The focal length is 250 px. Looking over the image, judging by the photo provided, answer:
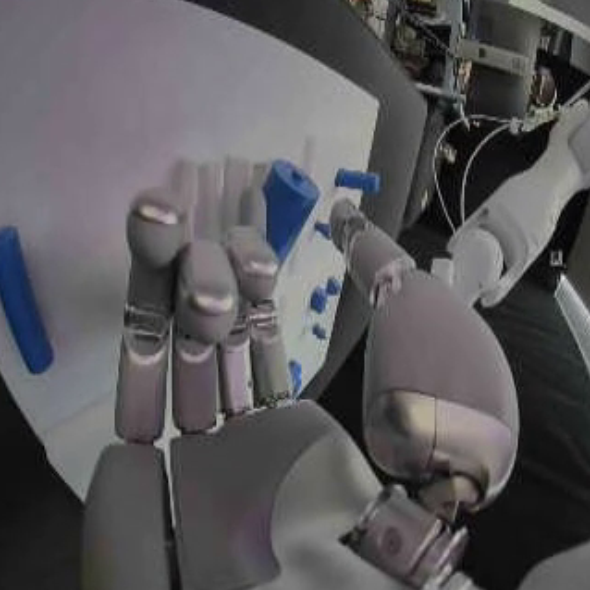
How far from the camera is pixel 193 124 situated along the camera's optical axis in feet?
0.38

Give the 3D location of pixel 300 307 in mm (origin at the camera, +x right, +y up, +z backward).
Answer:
(7, -13, -303)

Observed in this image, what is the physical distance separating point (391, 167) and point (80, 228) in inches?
18.64

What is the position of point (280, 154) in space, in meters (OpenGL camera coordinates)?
(-0.011, 0.086, -0.177)

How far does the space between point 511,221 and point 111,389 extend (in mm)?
479

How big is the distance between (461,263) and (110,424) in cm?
42.5

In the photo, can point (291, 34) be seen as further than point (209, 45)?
Yes

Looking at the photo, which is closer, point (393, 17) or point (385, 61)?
point (385, 61)

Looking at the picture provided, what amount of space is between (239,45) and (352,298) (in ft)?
1.42

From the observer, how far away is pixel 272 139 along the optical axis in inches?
6.53

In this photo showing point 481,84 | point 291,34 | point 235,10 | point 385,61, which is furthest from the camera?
point 481,84

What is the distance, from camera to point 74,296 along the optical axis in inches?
3.77

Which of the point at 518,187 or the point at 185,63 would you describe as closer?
the point at 185,63

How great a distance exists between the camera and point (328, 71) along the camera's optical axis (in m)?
0.18

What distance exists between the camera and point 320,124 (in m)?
0.20

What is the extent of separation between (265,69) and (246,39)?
2.2 cm

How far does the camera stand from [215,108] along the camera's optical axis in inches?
4.79

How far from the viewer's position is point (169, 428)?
0.18 m

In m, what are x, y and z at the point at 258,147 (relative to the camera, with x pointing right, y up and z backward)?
(-0.026, 0.081, -0.158)

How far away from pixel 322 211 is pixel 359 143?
99mm

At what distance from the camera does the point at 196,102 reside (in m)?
0.11

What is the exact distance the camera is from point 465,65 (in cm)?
79.7

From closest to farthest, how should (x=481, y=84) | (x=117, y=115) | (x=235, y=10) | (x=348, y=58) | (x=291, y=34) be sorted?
(x=117, y=115)
(x=235, y=10)
(x=291, y=34)
(x=348, y=58)
(x=481, y=84)
